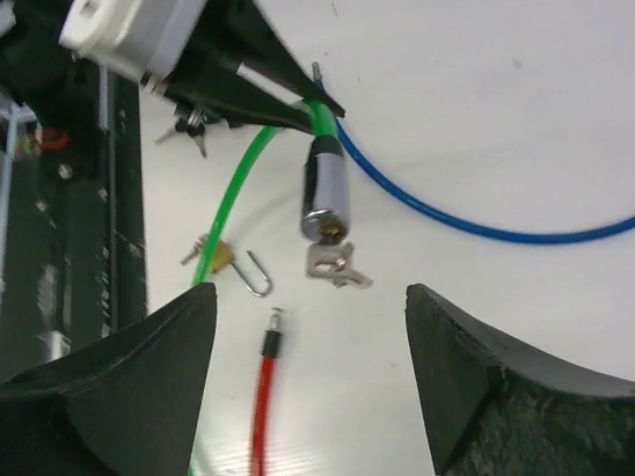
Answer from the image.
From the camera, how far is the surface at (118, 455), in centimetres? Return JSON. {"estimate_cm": 7.6}
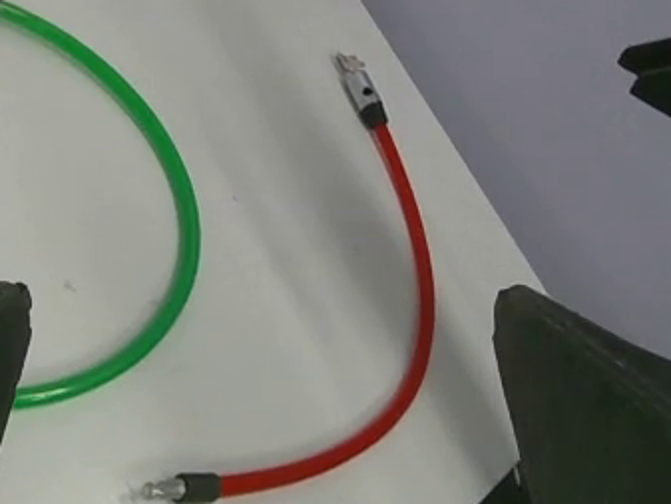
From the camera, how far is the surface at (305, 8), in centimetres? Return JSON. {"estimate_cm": 81.1}
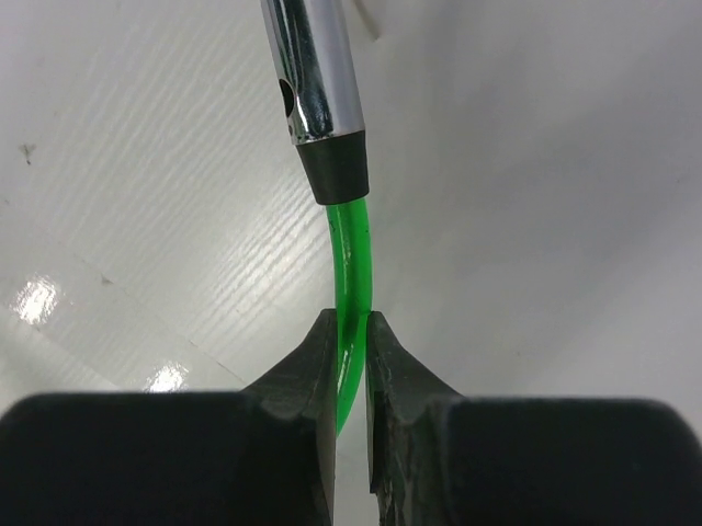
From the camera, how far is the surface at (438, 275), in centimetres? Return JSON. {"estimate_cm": 18.2}
